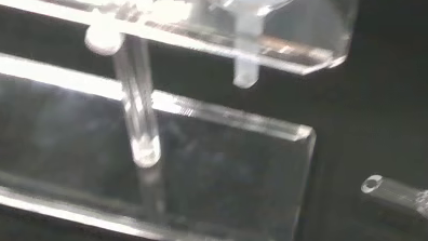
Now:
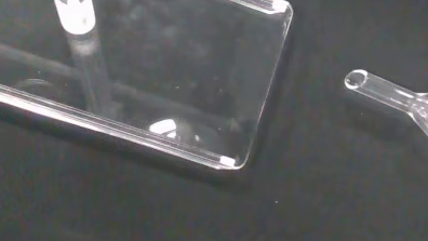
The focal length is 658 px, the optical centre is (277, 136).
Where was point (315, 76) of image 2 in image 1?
[337, 184]
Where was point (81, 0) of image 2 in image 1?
[151, 140]
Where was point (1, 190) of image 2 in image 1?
out of view
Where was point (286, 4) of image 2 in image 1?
[310, 129]
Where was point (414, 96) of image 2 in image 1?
[421, 194]
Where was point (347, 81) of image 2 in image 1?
[364, 187]
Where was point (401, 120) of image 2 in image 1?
[414, 215]
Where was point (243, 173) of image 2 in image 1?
out of view
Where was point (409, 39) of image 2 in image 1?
[411, 149]
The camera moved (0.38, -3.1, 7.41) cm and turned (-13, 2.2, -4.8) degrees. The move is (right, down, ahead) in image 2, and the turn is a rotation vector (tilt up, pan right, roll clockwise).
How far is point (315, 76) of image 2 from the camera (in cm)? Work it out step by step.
Same point in image 1: (337, 184)
Lens distortion: small
Corrected for the turn = (337, 184) rotated by (13, -2.2, 4.8) degrees = (314, 38)
Shift in y = 38 − 76 = -38 px
Pixels from centre = 38 − 136 = -98 px
Depth = (focal length × move down − pixels from centre × move ahead) / shift = (658 × (-3.1) − (-98) × 7.41) / (-38) = (-2039.8 − (-726.18)) / (-38) = -1313.62 / (-38) = 34.6 cm
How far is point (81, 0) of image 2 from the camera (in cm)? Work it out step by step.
Same point in image 1: (151, 140)
Lens distortion: small
Corrected for the turn = (151, 140) rotated by (13, -2.2, 4.8) degrees = (127, -24)
Shift in x = 127 − 81 = 46 px
Pixels from centre = 127 − 277 = -150 px
Depth = (focal length × move right − pixels from centre × move ahead) / shift = (658 × 0.38 − (-150) × 7.41) / 46 = (250.04 − (-1111.5)) / 46 = 1361.54 / 46 = 29.6 cm
